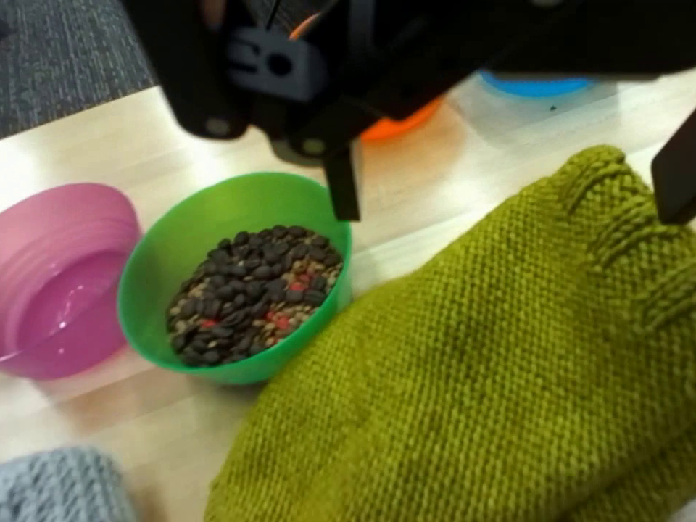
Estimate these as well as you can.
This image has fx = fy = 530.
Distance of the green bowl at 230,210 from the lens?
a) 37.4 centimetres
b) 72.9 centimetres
a)

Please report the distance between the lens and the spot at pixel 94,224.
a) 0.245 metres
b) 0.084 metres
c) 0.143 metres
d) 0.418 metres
d)

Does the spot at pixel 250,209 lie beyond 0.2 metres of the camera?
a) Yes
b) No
a)

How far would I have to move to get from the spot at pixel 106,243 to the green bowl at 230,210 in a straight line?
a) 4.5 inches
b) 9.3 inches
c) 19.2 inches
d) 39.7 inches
a)

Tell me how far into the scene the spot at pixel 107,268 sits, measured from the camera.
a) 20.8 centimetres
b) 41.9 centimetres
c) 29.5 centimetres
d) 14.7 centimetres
b)

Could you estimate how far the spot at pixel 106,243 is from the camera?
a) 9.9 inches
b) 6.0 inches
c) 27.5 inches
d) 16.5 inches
d)

